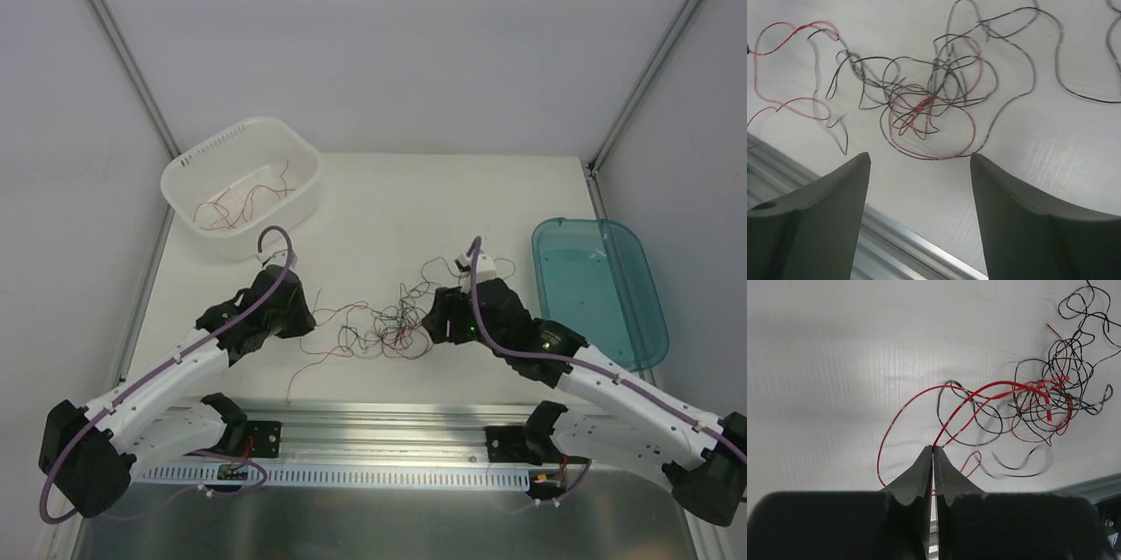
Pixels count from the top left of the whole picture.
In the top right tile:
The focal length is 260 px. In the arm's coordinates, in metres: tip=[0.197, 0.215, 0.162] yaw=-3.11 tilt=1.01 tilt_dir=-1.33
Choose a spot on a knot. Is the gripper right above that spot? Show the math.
Knot: pixel (925, 103)
Where the gripper would land: (965, 154)
Offset right in the picture ≈ -0.047 m
Offset up in the picture ≈ 0.064 m
Picture right, in the arm's axes = (cos(yaw), sin(yaw)) = (cos(-3.11), sin(-3.11)) = (-1.000, -0.032)
Picture up, in the arm's axes = (-sin(yaw), cos(yaw)) = (0.032, -1.000)
Move = offset right × picture right + offset up × picture up = -0.047 × (-1.000, -0.032) + 0.064 × (0.032, -1.000) = (0.049, -0.062) m
New position = tip + move = (0.197, 0.215) + (0.049, -0.062) = (0.246, 0.153) m
Length of the move = √(0.049² + (-0.062)²) = 0.079 m
Lined up (within 0.02 m)? 0.079 ≥ 0.02, so no
